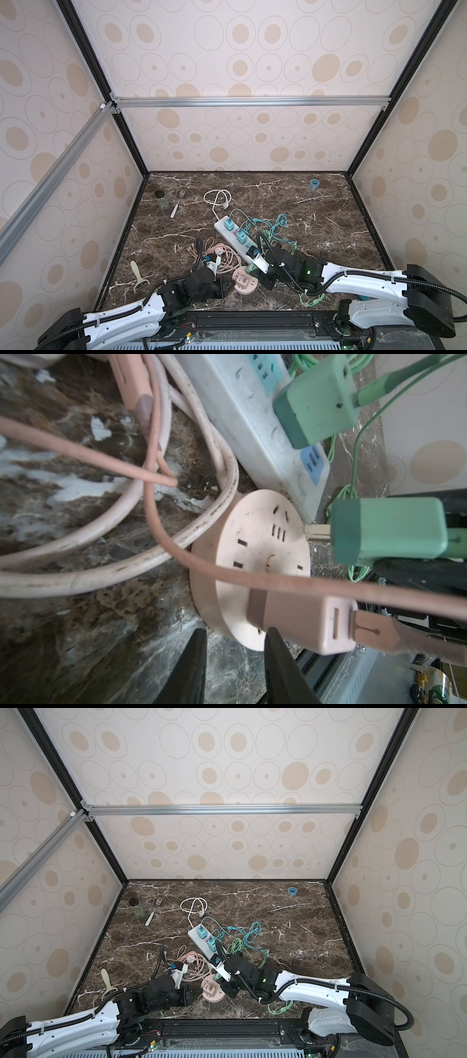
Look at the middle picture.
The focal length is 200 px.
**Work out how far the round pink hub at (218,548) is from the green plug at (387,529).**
8.2cm

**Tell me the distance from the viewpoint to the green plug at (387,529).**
9.2cm

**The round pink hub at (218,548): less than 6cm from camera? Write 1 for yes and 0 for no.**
0

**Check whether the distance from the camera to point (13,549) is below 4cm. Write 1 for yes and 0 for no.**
0

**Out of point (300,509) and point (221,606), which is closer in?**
Point (221,606)

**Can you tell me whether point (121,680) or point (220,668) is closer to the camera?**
Point (121,680)

